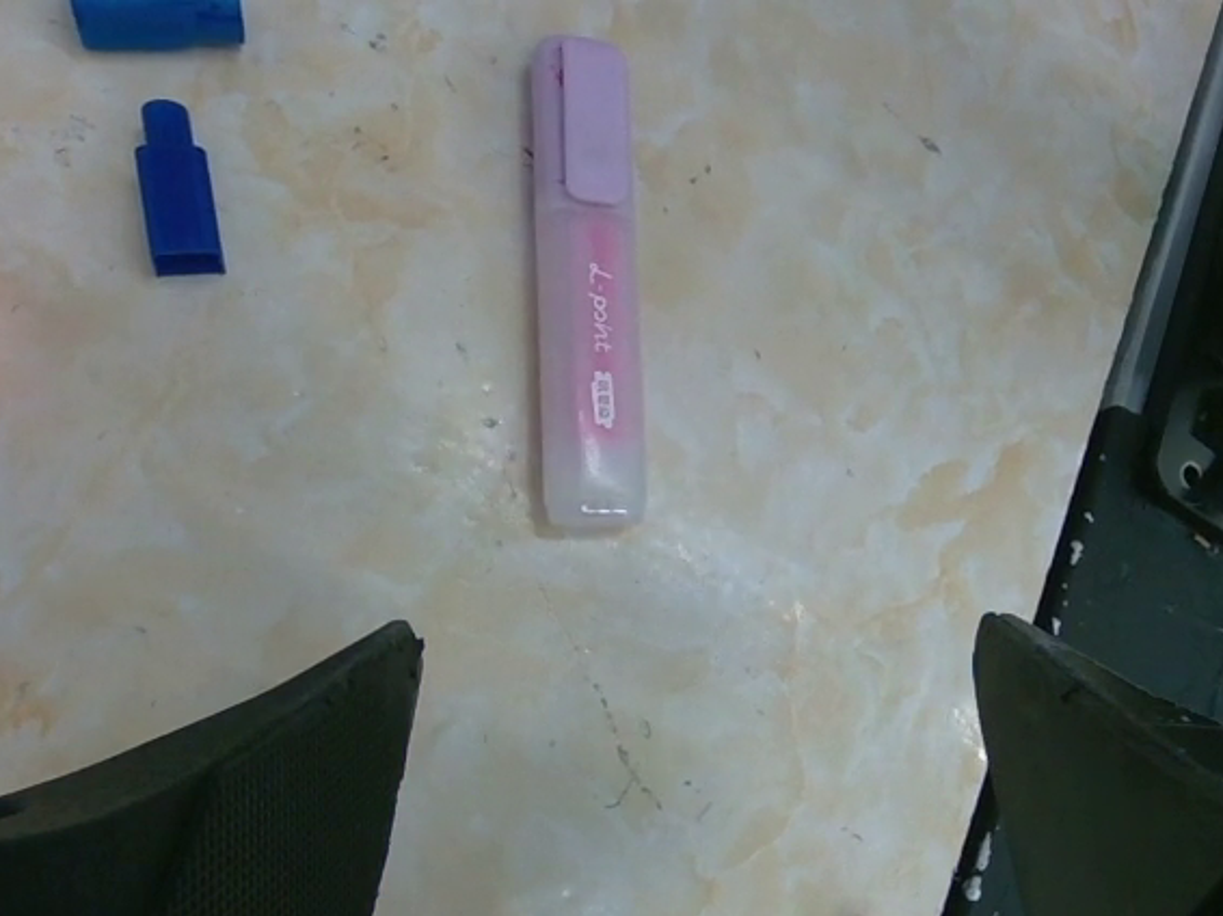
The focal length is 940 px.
The dark blue cap located at (173, 167) — how long is it?
About 0.035 m.

